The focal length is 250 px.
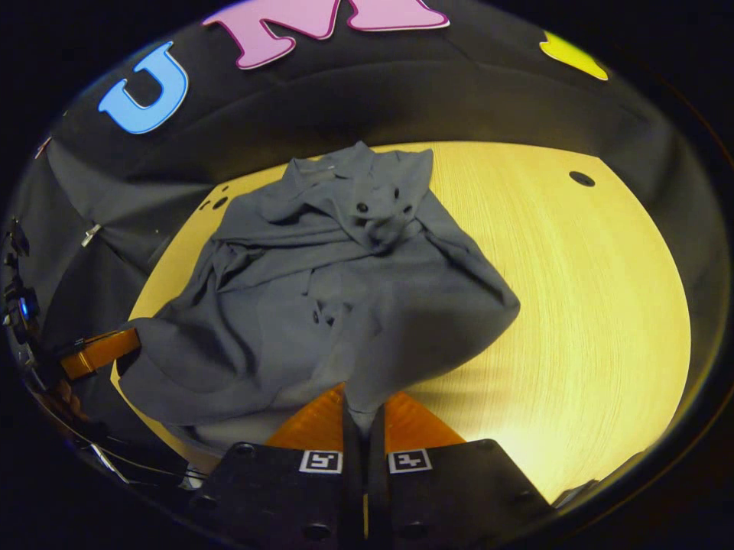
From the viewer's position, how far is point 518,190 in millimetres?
300

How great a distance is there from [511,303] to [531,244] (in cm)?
10.3

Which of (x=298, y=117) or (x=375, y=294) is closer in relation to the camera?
(x=375, y=294)

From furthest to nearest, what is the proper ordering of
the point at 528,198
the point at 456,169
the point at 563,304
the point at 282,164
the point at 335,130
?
the point at 282,164 > the point at 335,130 > the point at 456,169 > the point at 528,198 > the point at 563,304

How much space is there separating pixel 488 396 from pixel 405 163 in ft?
1.34

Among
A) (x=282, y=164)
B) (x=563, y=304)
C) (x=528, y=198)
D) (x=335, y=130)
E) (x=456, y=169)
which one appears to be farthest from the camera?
(x=282, y=164)

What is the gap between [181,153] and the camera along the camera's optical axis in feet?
1.53

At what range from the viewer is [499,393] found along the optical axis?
0.542 ft

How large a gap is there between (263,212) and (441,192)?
29.4 cm

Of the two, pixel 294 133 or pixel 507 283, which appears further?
pixel 294 133

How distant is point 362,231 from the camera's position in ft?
0.95

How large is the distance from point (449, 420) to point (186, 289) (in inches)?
16.59

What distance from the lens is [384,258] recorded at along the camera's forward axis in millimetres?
283

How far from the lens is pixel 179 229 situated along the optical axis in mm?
682

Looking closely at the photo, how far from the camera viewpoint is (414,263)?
270 millimetres

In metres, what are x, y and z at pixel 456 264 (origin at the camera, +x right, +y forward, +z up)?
(0.097, 0.250, 0.013)

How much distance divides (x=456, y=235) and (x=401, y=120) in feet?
1.15

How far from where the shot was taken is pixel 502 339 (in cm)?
19.4

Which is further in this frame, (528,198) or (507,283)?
(528,198)

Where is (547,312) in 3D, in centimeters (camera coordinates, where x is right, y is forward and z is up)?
(18.0, 19.3, -4.0)

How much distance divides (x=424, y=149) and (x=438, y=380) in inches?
19.00

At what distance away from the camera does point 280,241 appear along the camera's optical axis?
323mm

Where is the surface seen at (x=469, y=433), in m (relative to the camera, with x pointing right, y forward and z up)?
(0.088, 0.150, -0.150)
